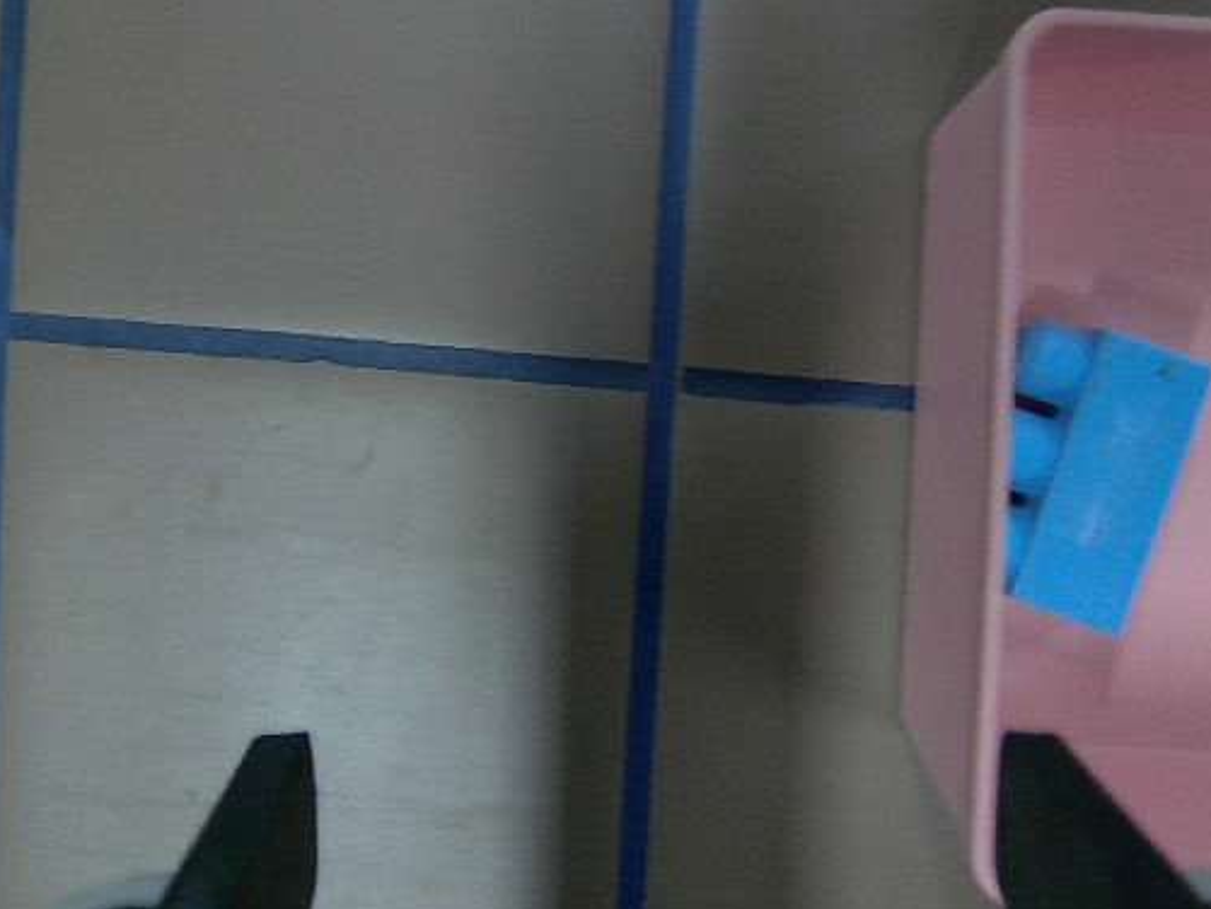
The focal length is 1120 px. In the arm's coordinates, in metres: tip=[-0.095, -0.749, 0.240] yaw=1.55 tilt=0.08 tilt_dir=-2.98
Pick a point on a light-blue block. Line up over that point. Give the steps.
Light-blue block: at (1093, 465)
Going straight down, the gripper lands at: (623, 491)
Gap right in the image ≈ 0.155 m
Gap up in the image ≈ 0.011 m
Image right, in the arm's axes = (cos(yaw), sin(yaw)) = (cos(1.55), sin(1.55)) = (0.021, 1.000)
Image up, in the arm's axes = (-sin(yaw), cos(yaw)) = (-1.000, 0.021)
Move = gap right × image right + gap up × image up = 0.155 × (0.021, 1.000) + 0.011 × (-1.000, 0.021) = (-0.008, 0.155) m
New position = tip + move = (-0.095, -0.749) + (-0.008, 0.155) = (-0.103, -0.594) m
Length of the move = √((-0.008)² + 0.155²) = 0.155 m
Lined up before moving (within 0.02 m)? 0.155 ≥ 0.02, so no
